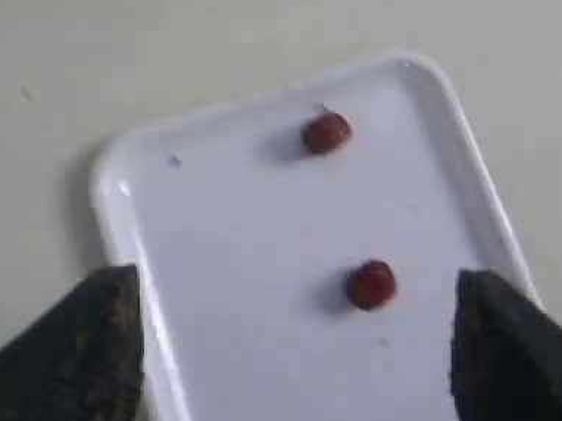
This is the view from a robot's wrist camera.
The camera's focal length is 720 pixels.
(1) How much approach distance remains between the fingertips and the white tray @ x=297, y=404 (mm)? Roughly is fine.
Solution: 180
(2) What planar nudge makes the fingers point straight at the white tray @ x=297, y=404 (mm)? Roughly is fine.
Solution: left: 1, then down: 176
